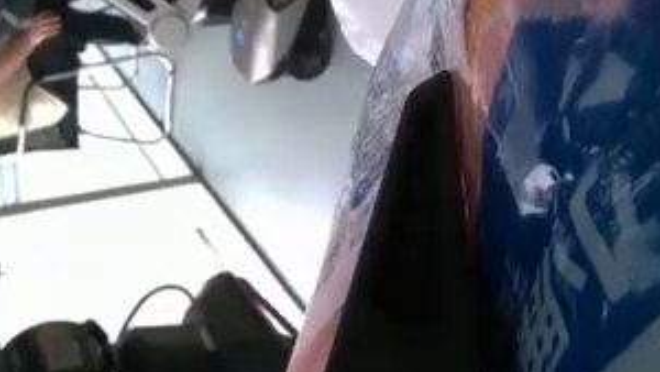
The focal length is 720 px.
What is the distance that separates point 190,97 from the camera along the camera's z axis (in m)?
3.051

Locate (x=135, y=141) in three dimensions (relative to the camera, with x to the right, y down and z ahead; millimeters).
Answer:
(-831, -197, 3258)

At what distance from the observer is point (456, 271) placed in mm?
87

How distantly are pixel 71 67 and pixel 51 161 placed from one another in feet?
1.517

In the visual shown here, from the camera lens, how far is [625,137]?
2.64 inches

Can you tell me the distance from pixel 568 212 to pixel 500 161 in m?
0.012

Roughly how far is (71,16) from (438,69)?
112.11 inches

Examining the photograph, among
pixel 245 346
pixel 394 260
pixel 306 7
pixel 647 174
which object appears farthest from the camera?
pixel 306 7

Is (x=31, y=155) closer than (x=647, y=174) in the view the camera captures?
No

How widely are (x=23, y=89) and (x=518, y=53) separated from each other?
2.984 m

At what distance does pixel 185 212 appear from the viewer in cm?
283.8

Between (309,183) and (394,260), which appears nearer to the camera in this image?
(394,260)

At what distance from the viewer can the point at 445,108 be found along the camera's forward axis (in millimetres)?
104

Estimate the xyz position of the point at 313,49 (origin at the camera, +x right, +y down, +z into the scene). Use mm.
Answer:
(-38, -381, 2010)

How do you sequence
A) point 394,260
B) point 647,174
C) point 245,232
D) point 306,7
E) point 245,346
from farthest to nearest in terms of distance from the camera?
point 245,232
point 306,7
point 245,346
point 394,260
point 647,174

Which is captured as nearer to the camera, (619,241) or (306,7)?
(619,241)

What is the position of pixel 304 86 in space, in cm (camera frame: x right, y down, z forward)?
(-6.8, -30.2, 219.8)

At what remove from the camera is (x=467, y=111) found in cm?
9.4

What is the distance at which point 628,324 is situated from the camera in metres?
0.067

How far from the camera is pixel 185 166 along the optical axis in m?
3.154

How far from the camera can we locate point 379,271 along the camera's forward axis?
89mm

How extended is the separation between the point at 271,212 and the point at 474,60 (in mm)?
2401
